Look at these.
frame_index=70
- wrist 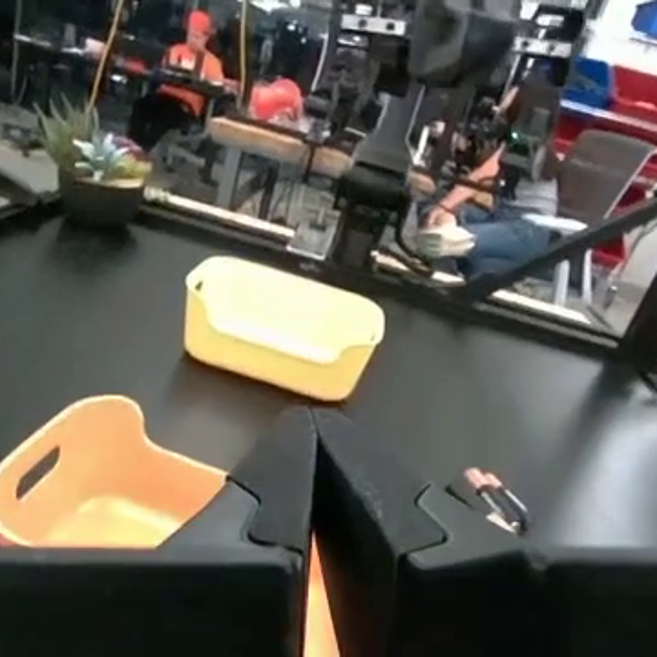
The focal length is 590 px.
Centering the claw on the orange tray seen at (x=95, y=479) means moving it 90 millimetres left and 111 millimetres down.
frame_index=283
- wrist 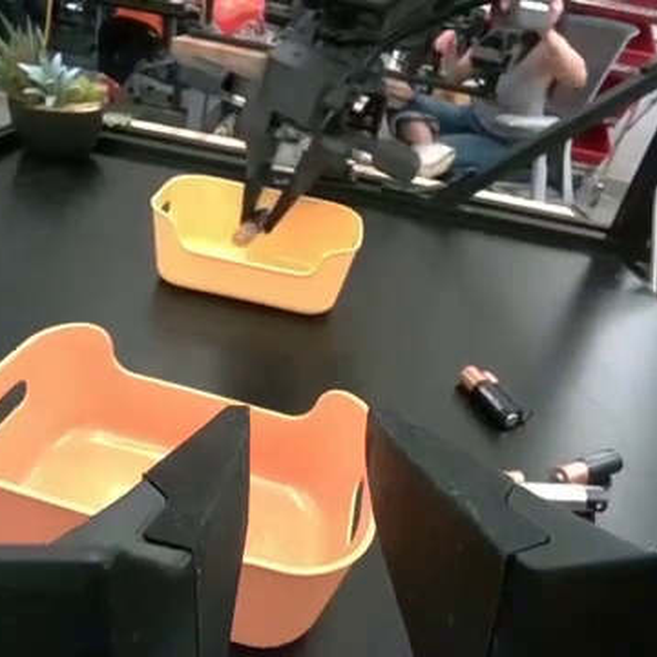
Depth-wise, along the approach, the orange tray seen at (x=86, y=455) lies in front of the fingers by 150 millimetres.
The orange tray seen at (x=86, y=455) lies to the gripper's left.
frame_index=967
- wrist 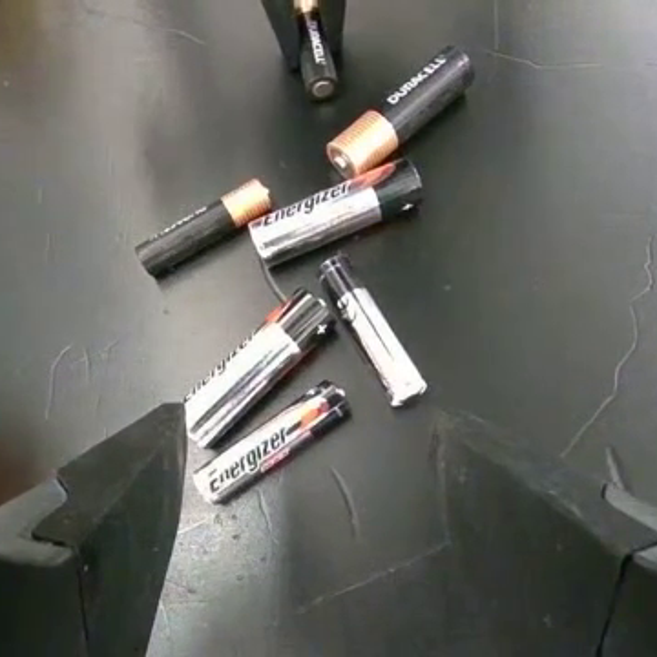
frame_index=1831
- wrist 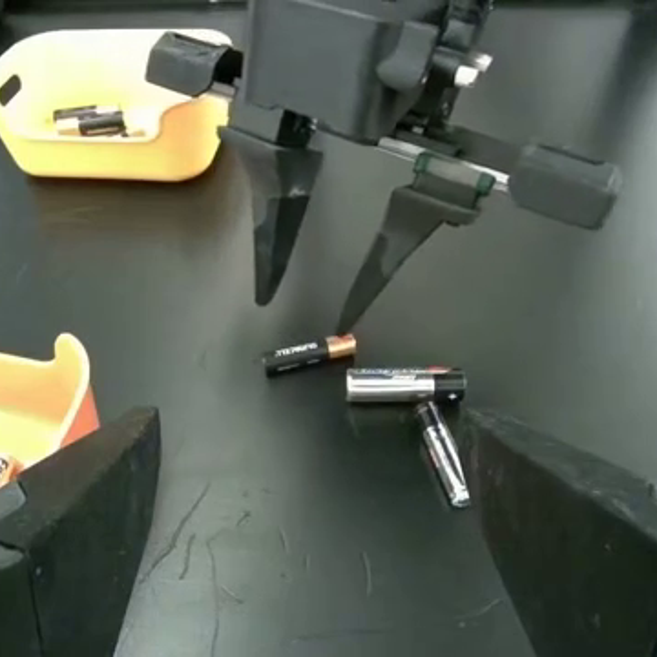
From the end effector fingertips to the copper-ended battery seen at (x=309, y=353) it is 171 millimetres.
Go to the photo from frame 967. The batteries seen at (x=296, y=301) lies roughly 62 millimetres from the fingertips.
